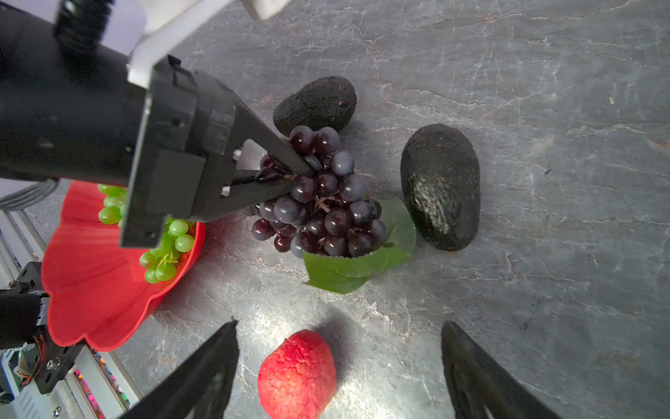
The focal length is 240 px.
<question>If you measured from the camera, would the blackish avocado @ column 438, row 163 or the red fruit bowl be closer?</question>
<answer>blackish avocado</answer>
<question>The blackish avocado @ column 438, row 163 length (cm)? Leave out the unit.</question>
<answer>8.8</answer>
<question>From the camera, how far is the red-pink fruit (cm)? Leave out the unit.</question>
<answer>15.8</answer>
